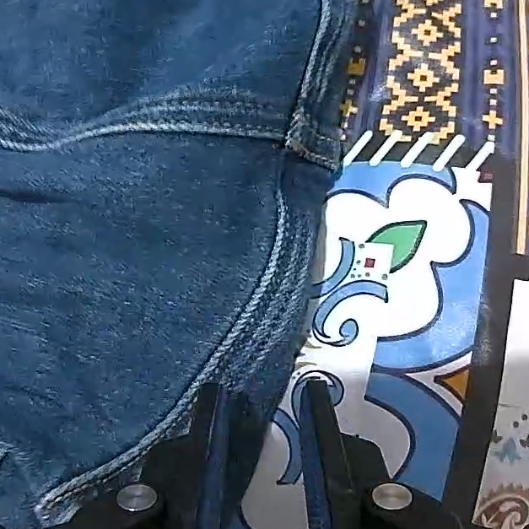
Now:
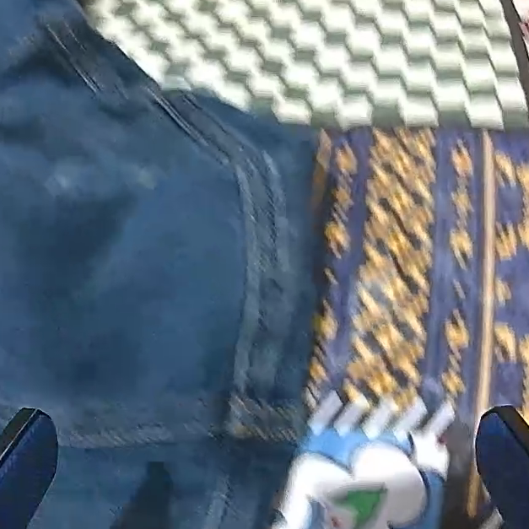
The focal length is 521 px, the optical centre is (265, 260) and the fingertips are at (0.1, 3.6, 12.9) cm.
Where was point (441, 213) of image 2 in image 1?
out of view
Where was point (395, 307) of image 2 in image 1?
[429, 52]
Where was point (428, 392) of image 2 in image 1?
[467, 127]
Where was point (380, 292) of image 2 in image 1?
[414, 38]
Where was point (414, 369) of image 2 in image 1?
[452, 107]
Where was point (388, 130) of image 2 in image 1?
out of view
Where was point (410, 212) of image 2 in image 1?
out of view
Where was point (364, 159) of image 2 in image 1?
out of view
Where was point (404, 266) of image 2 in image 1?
[436, 14]
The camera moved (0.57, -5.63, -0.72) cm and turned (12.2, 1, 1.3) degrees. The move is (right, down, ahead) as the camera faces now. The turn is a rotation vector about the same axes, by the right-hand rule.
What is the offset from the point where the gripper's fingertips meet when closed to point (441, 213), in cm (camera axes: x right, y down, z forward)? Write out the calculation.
In image 1: out of view, so can't triangulate
Depth by eye ~ 19.8 cm
Right of the camera ~ 7.0 cm
Down from the camera ~ -1.9 cm
From the fingertips = (right, down, depth) - fingertips = (7.0, -1.9, 19.8) - (0.1, 3.6, 12.9) = (6.9, -5.5, 6.9) cm
Between the fingers? no
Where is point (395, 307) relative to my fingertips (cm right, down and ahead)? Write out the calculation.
In image 1: (429, 52)
Lens distortion: too large to triangulate
Depth by eye ~ 18.8 cm
Right of the camera = (x - centre x) * depth / focal length = (395 - 265) * 18.8 / 521 = 4.7 cm
Down from the camera = (y - centre y) * depth / focal length = (307 - 260) * 18.8 / 521 = 1.7 cm
From the fingertips = (right, down, depth) - fingertips = (4.7, 1.7, 18.8) - (0.1, 3.6, 12.9) = (4.6, -1.9, 5.9) cm
Between the fingers? no
